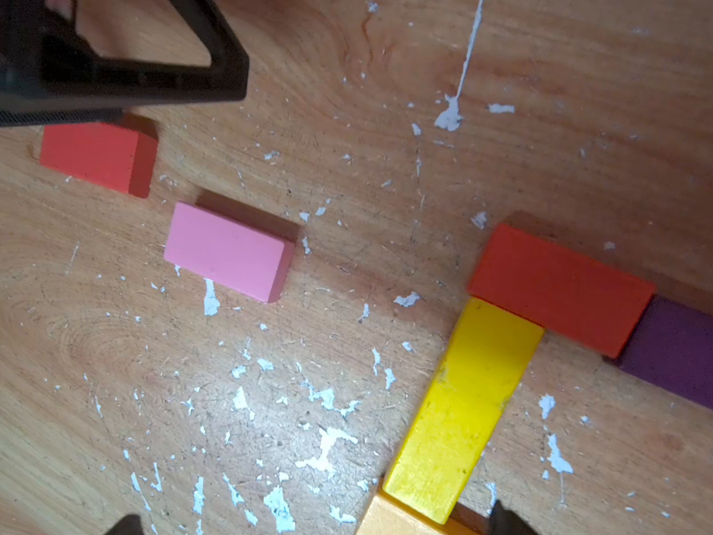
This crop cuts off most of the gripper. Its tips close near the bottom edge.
the pink block at column 213, row 245 left-right offset relative to the gripper (mm; positive means right):
-52
end effector line-up move for the red-orange block at column 575, row 296 (mm; count right and down as positive):
[98, -28]
end effector tip to the yellow bar at column 495, row 338 distance (mm):
103
the pink block at column 213, row 245 along-axis distance ahead of gripper (mm):
117
fingers to the red-orange block at column 575, row 296 forward along the gripper's pointing direction (mm):
73
